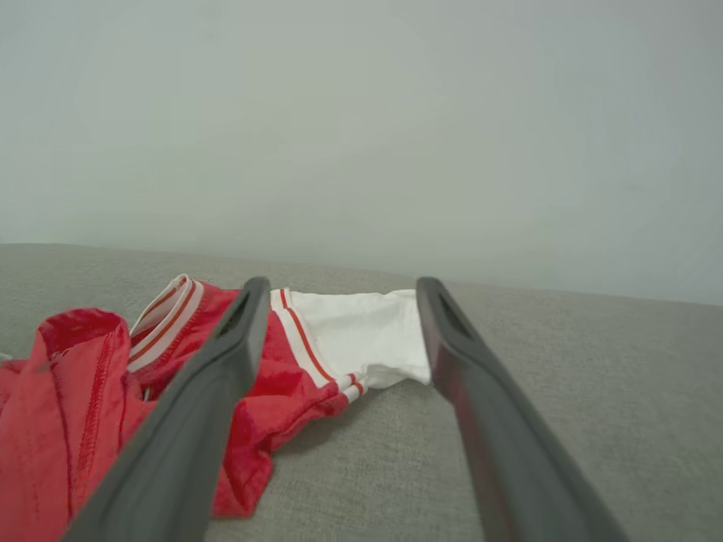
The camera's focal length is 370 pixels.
Q: What's the range from the camera to pixel x=36, y=41, in inches?
A: About 20.1 inches.
Q: Estimate the distance between the camera and pixel x=273, y=258. I need it in inches.
A: About 24.2 inches.
Q: Estimate how far pixel x=273, y=258 lies from pixel x=36, y=41 in the physical scene. I need it in inches.
A: About 19.8 inches.
Q: Tell me how far into the scene pixel x=49, y=287 sits, measured from the camera. I need it in inches.
A: About 14.1 inches.
Q: Is pixel x=541, y=196 less than 8 inches out from the lens? (Y/N)
A: N.
